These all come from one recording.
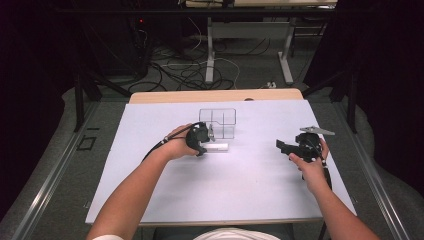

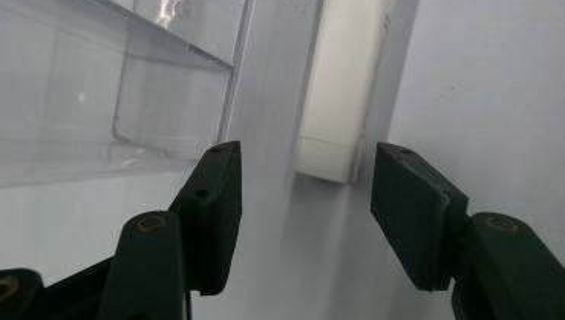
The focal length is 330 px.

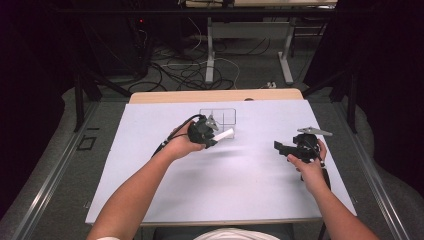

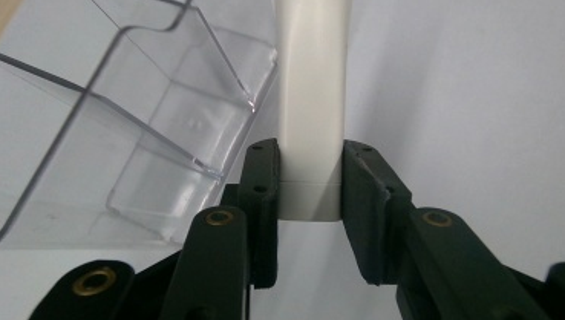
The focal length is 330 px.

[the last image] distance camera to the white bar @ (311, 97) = 3.4 in
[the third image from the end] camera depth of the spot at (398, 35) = 4.6 in
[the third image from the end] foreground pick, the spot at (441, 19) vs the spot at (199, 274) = the spot at (199, 274)
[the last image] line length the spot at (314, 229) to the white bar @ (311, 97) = 3.6 in
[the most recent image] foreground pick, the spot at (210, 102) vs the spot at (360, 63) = the spot at (210, 102)
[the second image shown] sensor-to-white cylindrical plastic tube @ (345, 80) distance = 4.1 in
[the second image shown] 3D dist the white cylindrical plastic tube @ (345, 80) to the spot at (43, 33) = 6.4 in
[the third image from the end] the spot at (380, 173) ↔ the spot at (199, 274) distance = 2.2 in
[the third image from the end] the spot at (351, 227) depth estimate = 4.8 in
